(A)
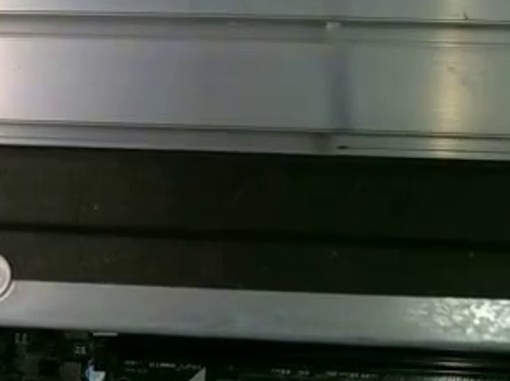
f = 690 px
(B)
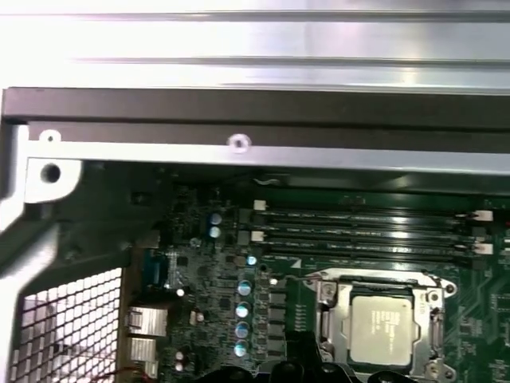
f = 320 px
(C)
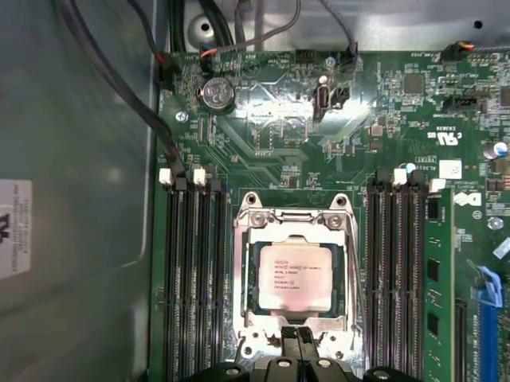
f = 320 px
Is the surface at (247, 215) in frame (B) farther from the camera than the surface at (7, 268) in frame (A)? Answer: yes
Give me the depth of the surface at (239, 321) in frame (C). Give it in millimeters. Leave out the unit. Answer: 193
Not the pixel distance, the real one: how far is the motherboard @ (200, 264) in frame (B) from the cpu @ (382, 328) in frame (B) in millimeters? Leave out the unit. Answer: 129
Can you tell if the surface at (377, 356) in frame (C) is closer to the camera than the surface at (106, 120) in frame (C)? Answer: no
